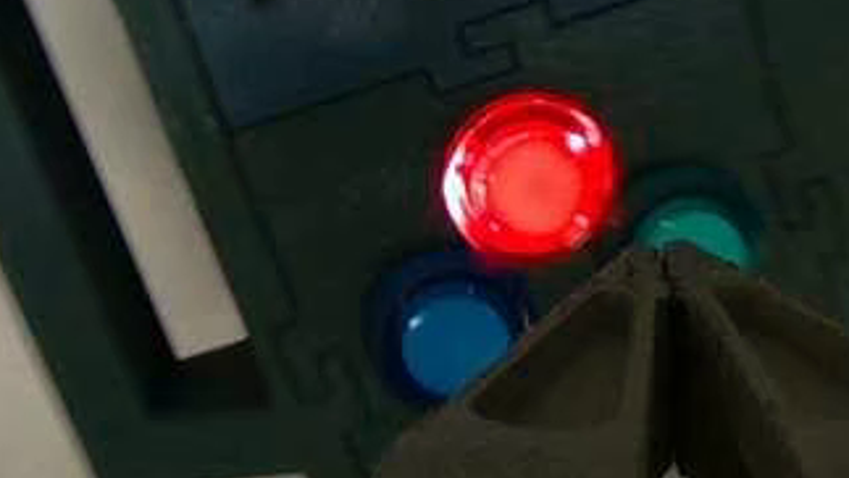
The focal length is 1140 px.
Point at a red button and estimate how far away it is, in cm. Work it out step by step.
Location: (532, 174)
Edge pixels: (442, 175), (616, 175)
Apparent span = 616 − 442 = 174 px
Actual span ≈ 3.2 cm
Depth = focal length × actual span / apparent span = 1140 × 3.2 / 174 = 21.0 cm
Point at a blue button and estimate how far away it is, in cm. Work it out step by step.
Location: (456, 334)
Edge pixels: (406, 367), (491, 300)
Apparent span = √((491 − 406)² + (367 − 300)²) = 108 px
Actual span ≈ 2.0 cm
Depth = focal length × actual span / apparent span = 1140 × 2.0 / 108 = 21.1 cm
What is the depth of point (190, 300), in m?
0.29
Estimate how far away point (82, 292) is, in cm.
20.6
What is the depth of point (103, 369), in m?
0.21
